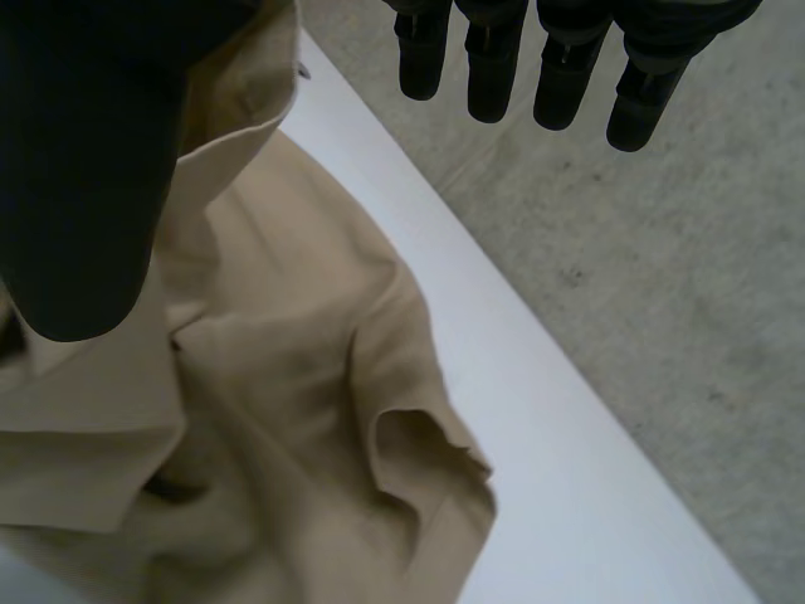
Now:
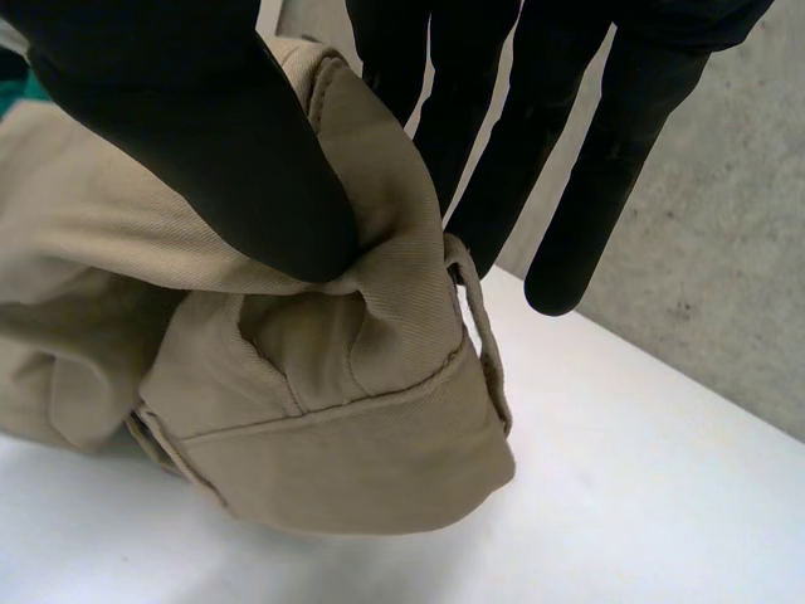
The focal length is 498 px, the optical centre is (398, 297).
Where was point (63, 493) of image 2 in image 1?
out of view
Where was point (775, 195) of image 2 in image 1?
[696, 189]
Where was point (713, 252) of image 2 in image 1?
[622, 227]
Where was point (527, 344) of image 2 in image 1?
[410, 247]
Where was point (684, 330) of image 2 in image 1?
[568, 295]
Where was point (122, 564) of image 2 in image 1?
out of view
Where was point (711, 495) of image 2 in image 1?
[513, 435]
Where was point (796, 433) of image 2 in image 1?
[624, 421]
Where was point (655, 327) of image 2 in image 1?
[543, 285]
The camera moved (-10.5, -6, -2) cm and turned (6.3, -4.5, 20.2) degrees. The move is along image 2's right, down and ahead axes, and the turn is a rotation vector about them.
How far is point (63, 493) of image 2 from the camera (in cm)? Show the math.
In image 1: out of view, so can't triangulate
Depth by eye ≈ 31.6 cm
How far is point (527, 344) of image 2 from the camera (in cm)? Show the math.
In image 1: (410, 247)
Lens distortion: small
Corrected for the turn = (410, 247) rotated by (-6.3, 4.5, -20.2) degrees = (440, 293)
Disparity in x = 440 - 527 = -87 px
Pixels from centre = 440 - 398 = 42 px
Depth = (focal length · move right - pixels from centre · move ahead) / disparity = (498 · (-10.5) - 42 · (-2)) / (-87) = (-5229 - (-84)) / (-87) = -5145 / (-87) = 59.1 cm
